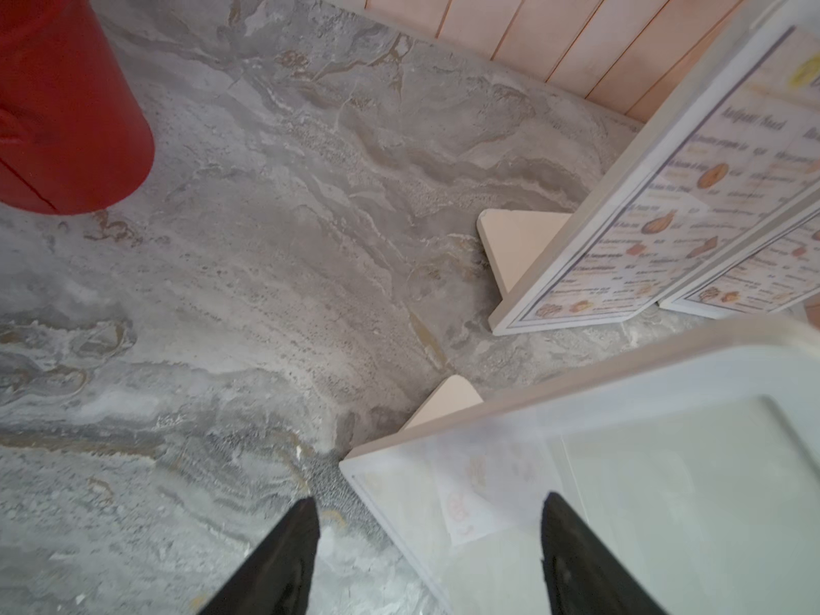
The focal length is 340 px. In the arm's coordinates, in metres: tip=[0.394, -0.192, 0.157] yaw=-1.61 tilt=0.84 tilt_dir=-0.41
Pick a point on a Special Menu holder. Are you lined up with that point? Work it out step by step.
Special Menu holder: at (804, 90)
Where the gripper would land if lowered vertically: (354, 469)
Offset right in the image ~ 0.150 m
Offset up in the image ~ 0.147 m
Image right, in the arm's axes = (cos(yaw), sin(yaw)) = (cos(-1.61), sin(-1.61)) = (-0.039, -0.999)
Image up, in the arm's axes = (-sin(yaw), cos(yaw)) = (0.999, -0.039)
Move = offset right * image right + offset up * image up = 0.150 * (-0.039, -0.999) + 0.147 * (0.999, -0.039) = (0.141, -0.156) m
Goal = tip + move = (0.394, -0.192) + (0.141, -0.156) = (0.535, -0.348) m
Distance to move = sqrt(0.141**2 + (-0.156)**2) = 0.210 m
Lined up (within 0.02 m)? 0.210 >= 0.02, so no
